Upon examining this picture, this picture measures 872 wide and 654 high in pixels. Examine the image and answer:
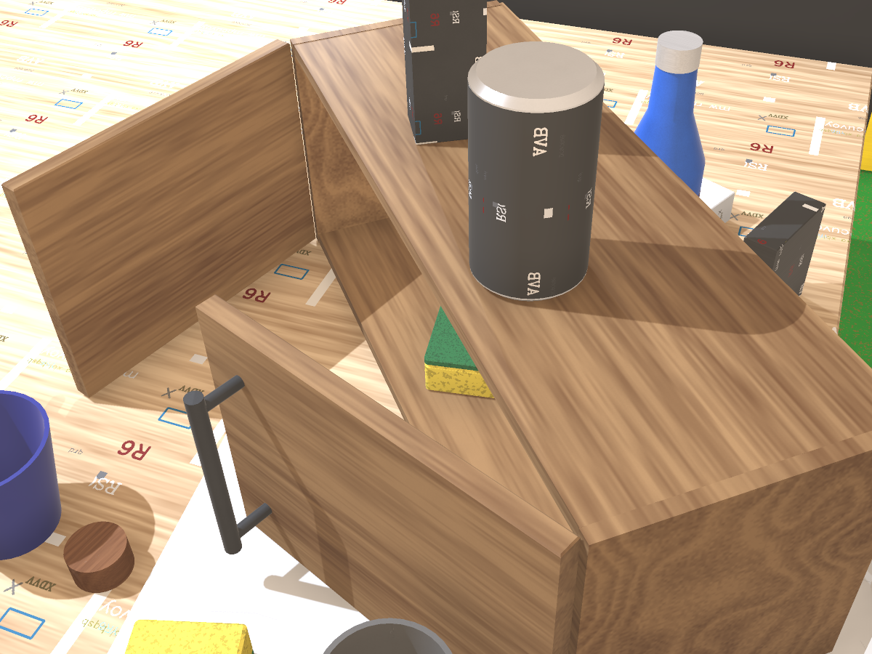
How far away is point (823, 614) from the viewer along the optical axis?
56.1 cm

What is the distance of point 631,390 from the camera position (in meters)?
0.497

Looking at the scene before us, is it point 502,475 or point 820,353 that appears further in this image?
point 502,475

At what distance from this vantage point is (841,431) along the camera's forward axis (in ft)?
1.555

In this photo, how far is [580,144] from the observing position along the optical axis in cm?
48.8

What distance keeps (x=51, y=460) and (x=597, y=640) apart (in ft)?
1.217

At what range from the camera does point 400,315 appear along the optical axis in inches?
32.30

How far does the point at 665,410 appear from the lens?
0.487 m

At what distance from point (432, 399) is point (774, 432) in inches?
12.52

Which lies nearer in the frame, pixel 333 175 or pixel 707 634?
pixel 707 634

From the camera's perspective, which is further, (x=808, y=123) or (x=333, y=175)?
(x=808, y=123)

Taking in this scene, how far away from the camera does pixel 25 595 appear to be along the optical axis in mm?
646

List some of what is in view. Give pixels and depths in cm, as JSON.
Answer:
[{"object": "cylinder", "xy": [99, 556], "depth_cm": 64.0}]

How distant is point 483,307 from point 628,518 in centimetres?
15.4

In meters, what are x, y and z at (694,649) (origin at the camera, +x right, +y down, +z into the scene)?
(0.135, 0.168, 0.530)

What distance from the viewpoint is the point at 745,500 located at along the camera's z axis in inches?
17.81

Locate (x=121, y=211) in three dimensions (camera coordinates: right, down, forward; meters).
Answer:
(-0.223, -0.082, 0.722)

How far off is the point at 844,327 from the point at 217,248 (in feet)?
4.307
